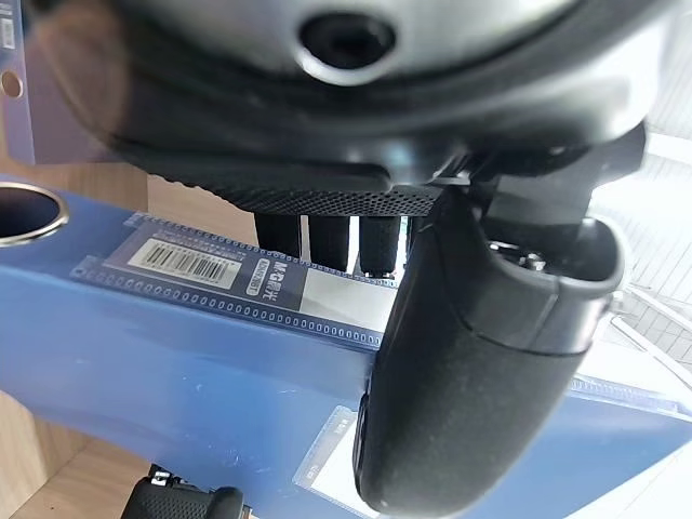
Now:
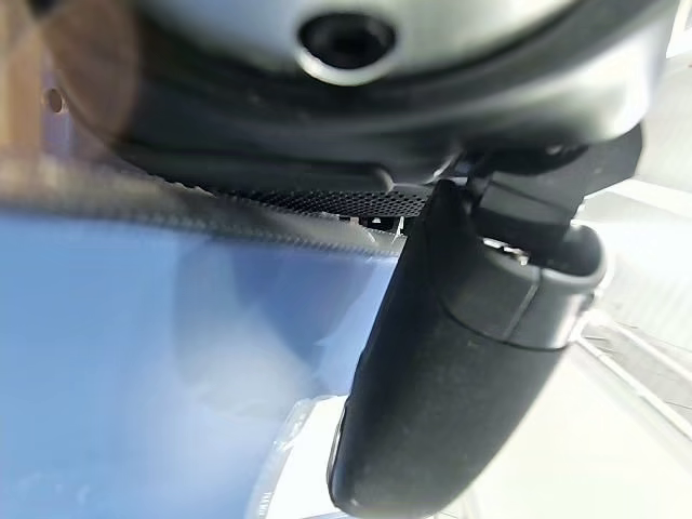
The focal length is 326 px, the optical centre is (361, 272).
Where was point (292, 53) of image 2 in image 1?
on the gripper
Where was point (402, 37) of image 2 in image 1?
on the gripper
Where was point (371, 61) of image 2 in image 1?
on the gripper
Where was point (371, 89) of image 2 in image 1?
on the gripper
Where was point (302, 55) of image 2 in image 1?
on the gripper
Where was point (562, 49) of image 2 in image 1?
on the gripper
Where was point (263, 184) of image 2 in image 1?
on the gripper
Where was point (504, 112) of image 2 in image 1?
on the gripper
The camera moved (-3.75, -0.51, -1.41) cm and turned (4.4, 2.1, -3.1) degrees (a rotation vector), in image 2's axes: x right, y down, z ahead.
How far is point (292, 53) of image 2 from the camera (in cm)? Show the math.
Match in image 1: it moves with the camera, so can't triangulate
Depth ≈ 4.2 cm
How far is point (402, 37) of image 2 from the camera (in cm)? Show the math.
Match in image 1: it moves with the camera, so can't triangulate
Depth ≈ 3.9 cm
